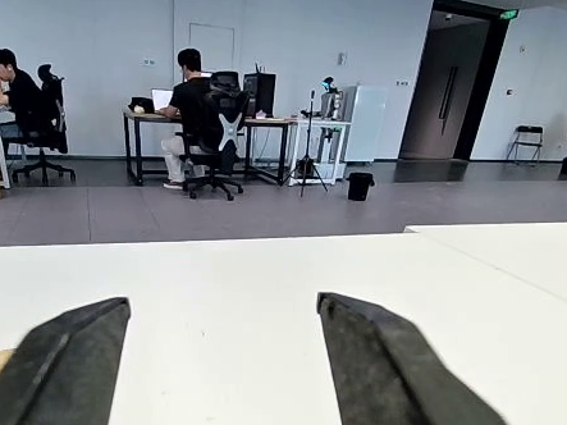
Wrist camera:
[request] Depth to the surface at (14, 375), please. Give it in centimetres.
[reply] 5.4 centimeters
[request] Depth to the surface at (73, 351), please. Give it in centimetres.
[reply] 6.5 centimeters
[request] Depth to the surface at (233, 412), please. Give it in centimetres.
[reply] 21.2 centimeters
